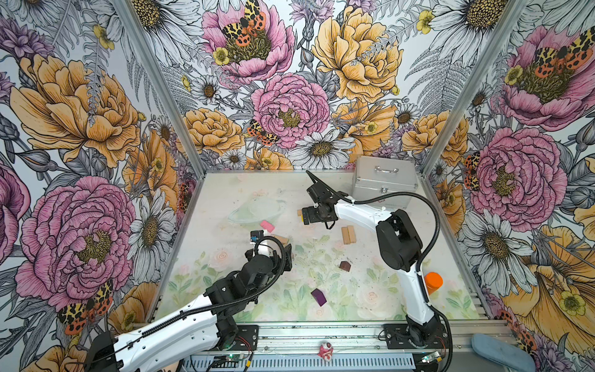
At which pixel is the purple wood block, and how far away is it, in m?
(318, 295), 0.830 m
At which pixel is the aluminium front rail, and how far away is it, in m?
(392, 343), 0.741 m
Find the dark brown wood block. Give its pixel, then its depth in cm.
(344, 265), 89.8 cm
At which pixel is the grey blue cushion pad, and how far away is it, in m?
(495, 350), 0.710 m
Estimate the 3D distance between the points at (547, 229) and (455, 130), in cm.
53.9
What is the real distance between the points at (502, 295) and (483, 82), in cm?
76.6
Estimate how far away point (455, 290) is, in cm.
85.4
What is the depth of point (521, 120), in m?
0.731
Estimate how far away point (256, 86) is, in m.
0.932
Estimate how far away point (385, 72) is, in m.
0.901
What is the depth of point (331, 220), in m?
0.920
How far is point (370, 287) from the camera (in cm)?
86.1
